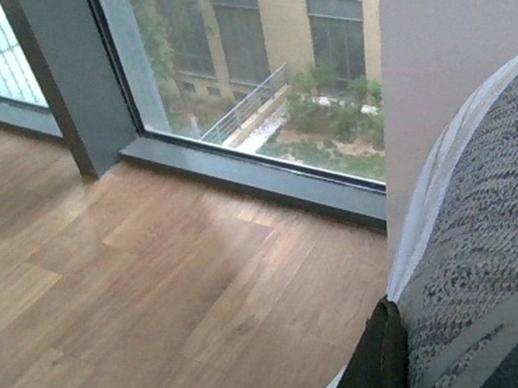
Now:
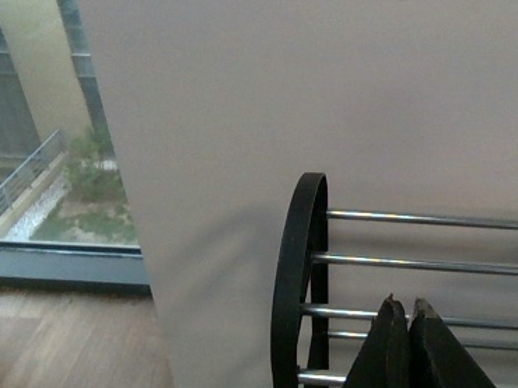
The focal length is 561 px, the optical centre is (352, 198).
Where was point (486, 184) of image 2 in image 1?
out of view
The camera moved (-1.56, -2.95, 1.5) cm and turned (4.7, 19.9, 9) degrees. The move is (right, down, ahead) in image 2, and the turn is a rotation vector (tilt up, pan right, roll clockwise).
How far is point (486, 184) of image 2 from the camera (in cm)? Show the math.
Same point in image 1: out of view, so can't triangulate
Estimated depth: about 49.8 cm
